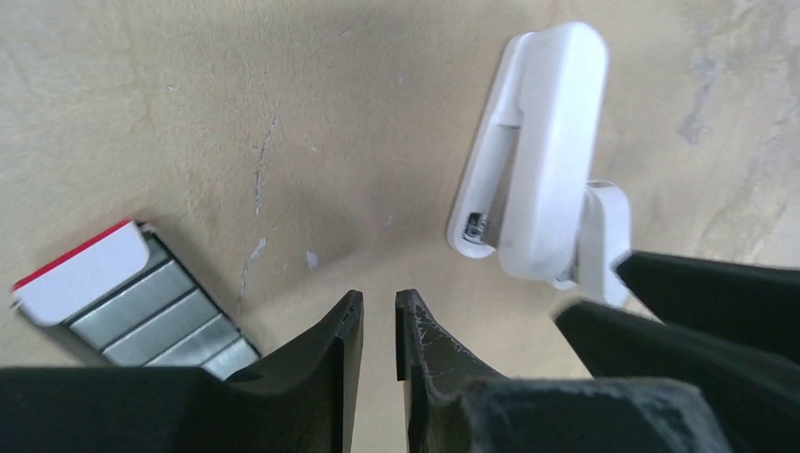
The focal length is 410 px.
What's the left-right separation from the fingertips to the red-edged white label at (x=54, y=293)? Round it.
I'd say 9cm left.
